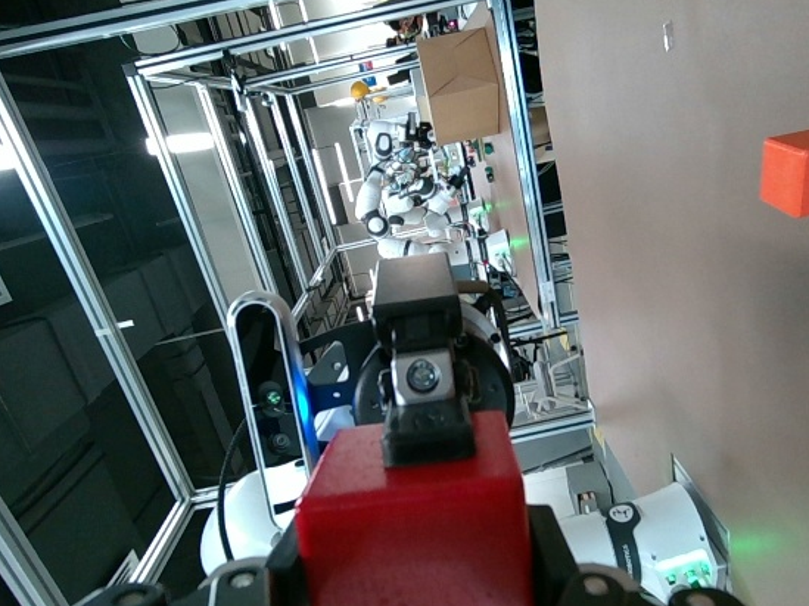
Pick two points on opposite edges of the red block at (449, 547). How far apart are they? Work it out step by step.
Actual size ~ 5.0 cm
Opposite edges: (305, 564), (527, 538)
Size in the image = sqrt((527 - 305)**2 + (564 - 538)**2) = 224 px
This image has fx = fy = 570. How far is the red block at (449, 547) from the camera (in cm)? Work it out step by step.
Depth = focal length * actual size / size in the image = 570 * 5.0 / 224 = 12.7 cm
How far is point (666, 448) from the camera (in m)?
0.990
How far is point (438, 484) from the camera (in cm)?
12.9
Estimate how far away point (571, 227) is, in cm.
135.1
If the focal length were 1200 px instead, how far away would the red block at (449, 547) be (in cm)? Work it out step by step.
Depth = focal length * actual size / size in the image = 1200 * 5.0 / 224 = 26.8 cm
